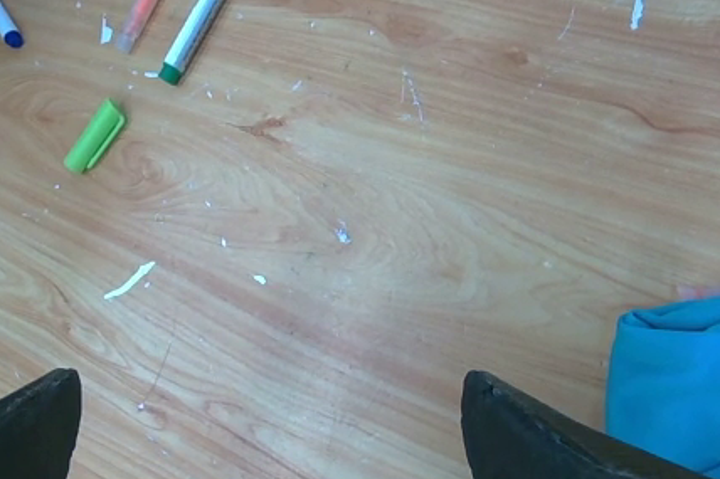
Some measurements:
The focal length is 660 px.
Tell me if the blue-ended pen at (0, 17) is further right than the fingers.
Nope.
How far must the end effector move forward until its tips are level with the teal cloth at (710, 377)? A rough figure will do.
3 cm.
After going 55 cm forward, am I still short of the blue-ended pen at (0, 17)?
Nope.
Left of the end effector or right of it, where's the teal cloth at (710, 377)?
Right.
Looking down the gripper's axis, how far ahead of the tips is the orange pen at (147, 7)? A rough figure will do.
25 cm.
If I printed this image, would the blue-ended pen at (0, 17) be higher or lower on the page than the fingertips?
Higher.
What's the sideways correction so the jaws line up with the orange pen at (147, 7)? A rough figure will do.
Left: 6 cm.
